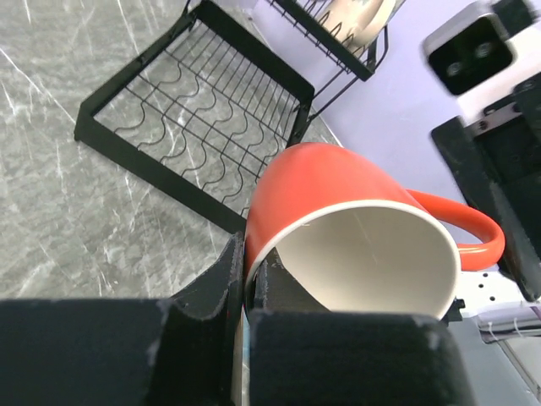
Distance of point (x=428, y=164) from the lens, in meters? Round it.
Looks like 0.75 meters.

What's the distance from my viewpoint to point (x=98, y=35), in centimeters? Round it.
Depth: 53 centimeters.

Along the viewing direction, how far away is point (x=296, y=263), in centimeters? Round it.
I'd estimate 18 centimeters.

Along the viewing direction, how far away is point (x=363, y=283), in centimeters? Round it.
It's about 17 centimeters away.

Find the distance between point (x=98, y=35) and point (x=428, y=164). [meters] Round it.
It comes to 0.70 meters.

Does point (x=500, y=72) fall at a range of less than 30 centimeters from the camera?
Yes.

